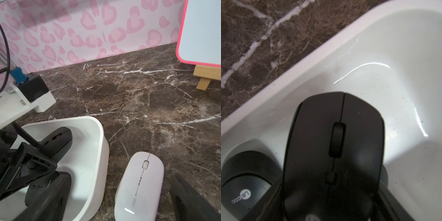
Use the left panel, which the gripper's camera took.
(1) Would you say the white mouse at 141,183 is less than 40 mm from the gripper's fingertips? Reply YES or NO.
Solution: NO
